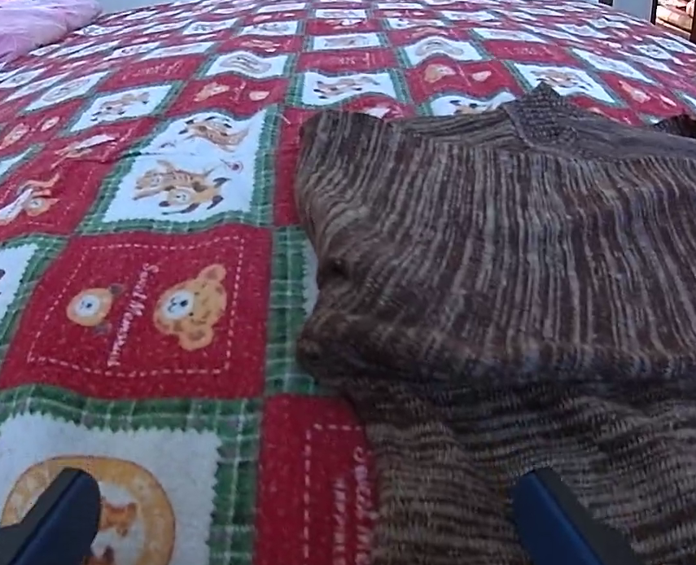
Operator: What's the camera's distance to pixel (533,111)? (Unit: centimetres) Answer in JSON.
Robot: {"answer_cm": 27.6}
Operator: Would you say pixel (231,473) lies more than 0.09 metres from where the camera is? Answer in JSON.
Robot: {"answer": true}
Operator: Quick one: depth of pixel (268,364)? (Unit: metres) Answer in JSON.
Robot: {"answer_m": 0.148}
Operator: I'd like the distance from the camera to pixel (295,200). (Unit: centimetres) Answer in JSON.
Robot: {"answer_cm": 22.2}
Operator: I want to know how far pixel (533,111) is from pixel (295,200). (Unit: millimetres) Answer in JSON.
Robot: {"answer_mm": 162}
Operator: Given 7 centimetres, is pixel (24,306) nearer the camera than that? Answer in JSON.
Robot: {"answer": false}
